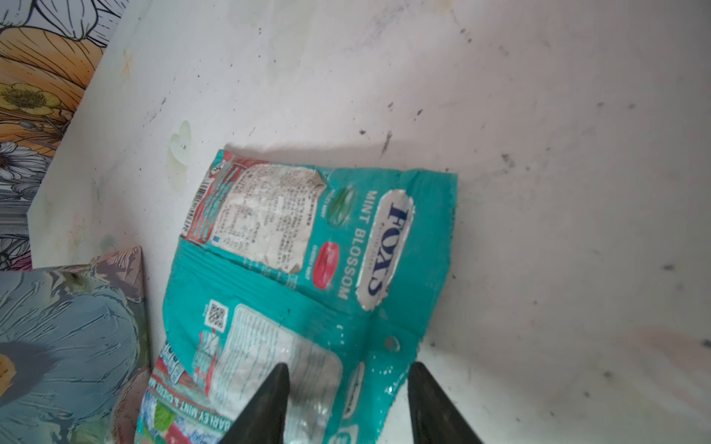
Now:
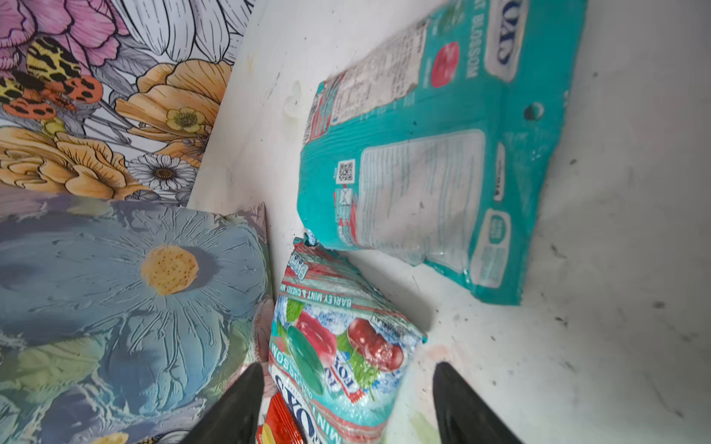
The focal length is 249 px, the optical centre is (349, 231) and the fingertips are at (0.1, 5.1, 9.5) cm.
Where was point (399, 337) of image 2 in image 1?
out of view
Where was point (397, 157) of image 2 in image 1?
[267, 335]
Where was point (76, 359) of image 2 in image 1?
out of view
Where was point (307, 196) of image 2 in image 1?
[171, 312]
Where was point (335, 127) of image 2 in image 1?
[214, 250]
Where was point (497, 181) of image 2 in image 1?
[350, 400]
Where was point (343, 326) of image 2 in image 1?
out of view
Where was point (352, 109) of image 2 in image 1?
[236, 241]
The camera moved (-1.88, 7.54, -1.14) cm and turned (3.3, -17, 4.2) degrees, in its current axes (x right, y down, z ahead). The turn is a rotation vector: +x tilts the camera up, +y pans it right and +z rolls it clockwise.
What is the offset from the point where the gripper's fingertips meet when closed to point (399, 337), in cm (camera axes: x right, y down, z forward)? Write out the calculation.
Same point in image 1: out of view, so can't triangulate
Depth ~ 13.7 cm
Right of the camera ~ 2.8 cm
Down from the camera ~ 5.4 cm
From the fingertips = (right, down, depth) - fingertips = (2.8, 5.4, 13.7) - (0.1, 5.1, 9.5) = (2.7, 0.3, 4.2) cm
Between the fingers? no
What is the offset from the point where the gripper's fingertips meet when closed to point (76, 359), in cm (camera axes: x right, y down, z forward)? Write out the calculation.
Same point in image 1: out of view, so can't triangulate
Depth ~ 15.7 cm
Right of the camera ~ -17.3 cm
Down from the camera ~ 7.5 cm
From the fingertips = (right, down, depth) - fingertips = (-17.3, 7.5, 15.7) - (0.1, 5.1, 9.5) = (-17.4, 2.4, 6.2) cm
Between the fingers? no
